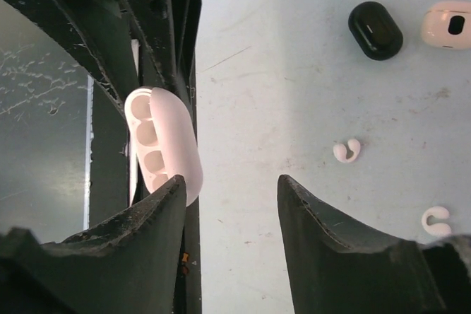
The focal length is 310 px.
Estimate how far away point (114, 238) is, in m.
0.076
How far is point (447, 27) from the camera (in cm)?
28.9
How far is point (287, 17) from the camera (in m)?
0.361
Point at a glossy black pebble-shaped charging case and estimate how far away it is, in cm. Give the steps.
Location: (376, 31)
Edges: (358, 5), (391, 56)
Size in the image = √((391 - 358)² + (56 - 5)²) = 61 px
Actual size ≈ 6.4 cm
Depth = focal length · actual size / size in the image = 310 · 6.4 / 61 = 32.5 cm
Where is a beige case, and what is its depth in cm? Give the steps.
Location: (436, 36)
Edges: (451, 48), (457, 1)
Size in the image = √((457 - 451)² + (48 - 1)²) = 47 px
Actual size ≈ 4.4 cm
Depth = focal length · actual size / size in the image = 310 · 4.4 / 47 = 29.0 cm
